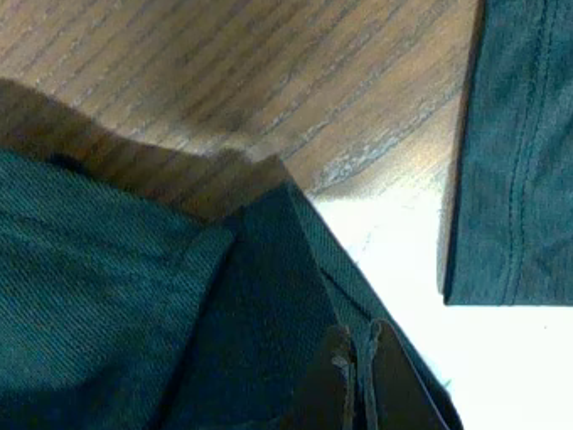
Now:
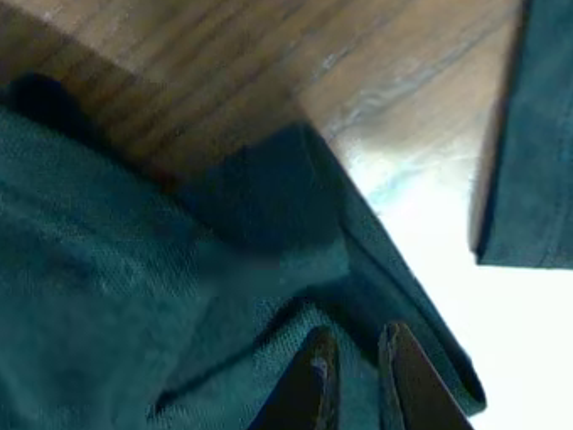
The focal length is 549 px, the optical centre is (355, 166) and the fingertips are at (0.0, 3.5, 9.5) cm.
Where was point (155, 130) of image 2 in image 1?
[162, 198]
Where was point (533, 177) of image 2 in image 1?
[488, 225]
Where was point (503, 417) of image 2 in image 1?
out of view
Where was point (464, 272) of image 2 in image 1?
[435, 311]
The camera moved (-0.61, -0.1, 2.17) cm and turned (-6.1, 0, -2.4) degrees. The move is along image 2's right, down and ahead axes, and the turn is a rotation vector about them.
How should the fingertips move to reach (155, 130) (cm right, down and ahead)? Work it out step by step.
Match in image 1: (162, 198)
Lens distortion: small
With the camera's turn undone = (162, 198) rotated by (6.1, 0, 2.4) degrees = (162, 131)
Shift in x = 162 - 155 = 7 px, too small to triangulate
Depth: about 13.2 cm
Right of the camera = (x - centre x) * depth / focal length = (155 - 355) * 13.2 / 549 = -4.8 cm
Down from the camera = (y - centre y) * depth / focal length = (130 - 166) * 13.2 / 549 = -0.9 cm
Offset = (right, down, depth) - fingertips = (-4.8, -0.9, 13.2) - (0.0, 3.5, 9.5) = (-4.8, -4.4, 3.7) cm
Between the fingers? no
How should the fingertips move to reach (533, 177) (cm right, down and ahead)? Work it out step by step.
Match in image 1: (488, 225)
Lens distortion: small
With the camera's turn undone = (488, 225) rotated by (6.1, 0, 2.4) degrees = (486, 172)
Shift in x = 486 - 533 = -47 px
Pixels from centre = 486 - 355 = 131 px
Depth = (focal length * move right - pixels from centre * move ahead) / shift = (549 * (-0.61) - 131 * 2.17) / (-47) = (-334.89 - 284.27) / (-47) = -619.16 / (-47) = 13.2 cm
Right of the camera = (x - centre x) * depth / focal length = (533 - 355) * 13.2 / 549 = 4.3 cm
Down from the camera = (y - centre y) * depth / focal length = (177 - 166) * 13.2 / 549 = 0.3 cm
Offset = (right, down, depth) - fingertips = (4.3, 0.3, 13.2) - (0.0, 3.5, 9.5) = (4.3, -3.2, 3.7) cm
Between the fingers? no
